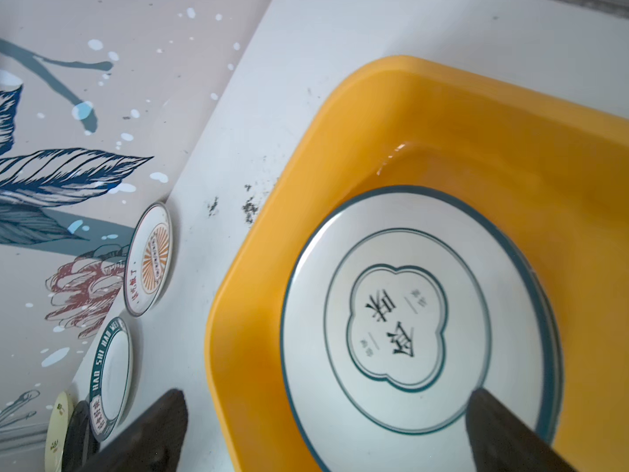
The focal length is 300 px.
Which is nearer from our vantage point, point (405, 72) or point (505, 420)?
point (505, 420)

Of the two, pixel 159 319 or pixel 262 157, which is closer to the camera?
pixel 262 157

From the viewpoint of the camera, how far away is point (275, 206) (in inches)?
8.53

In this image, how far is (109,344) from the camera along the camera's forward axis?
572 millimetres

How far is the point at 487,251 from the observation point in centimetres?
14.9

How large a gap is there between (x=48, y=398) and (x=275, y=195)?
895 mm

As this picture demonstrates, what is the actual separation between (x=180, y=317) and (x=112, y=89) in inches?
12.47

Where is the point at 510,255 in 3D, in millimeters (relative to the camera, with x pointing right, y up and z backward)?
(96, -9, -141)

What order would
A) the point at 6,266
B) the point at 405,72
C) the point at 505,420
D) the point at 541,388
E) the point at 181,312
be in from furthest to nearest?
the point at 6,266, the point at 181,312, the point at 405,72, the point at 541,388, the point at 505,420

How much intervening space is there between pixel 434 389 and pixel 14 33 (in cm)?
54.5

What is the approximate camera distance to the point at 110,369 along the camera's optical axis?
0.56 m

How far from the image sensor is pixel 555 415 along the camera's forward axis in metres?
0.12

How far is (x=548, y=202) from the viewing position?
15.8 cm

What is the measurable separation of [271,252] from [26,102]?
41.6 centimetres

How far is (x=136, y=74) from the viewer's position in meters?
0.43

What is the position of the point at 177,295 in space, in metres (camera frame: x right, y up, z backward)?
(-0.201, -0.082, -0.448)

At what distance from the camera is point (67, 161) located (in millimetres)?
461

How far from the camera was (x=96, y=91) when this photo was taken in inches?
16.64

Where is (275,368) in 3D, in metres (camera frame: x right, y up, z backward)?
(-0.032, -0.104, -0.252)

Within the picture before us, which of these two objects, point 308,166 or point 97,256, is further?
point 97,256

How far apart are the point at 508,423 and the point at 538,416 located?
75 millimetres

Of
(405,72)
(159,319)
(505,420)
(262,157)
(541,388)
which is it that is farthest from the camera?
(159,319)

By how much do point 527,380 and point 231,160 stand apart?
1.284 ft
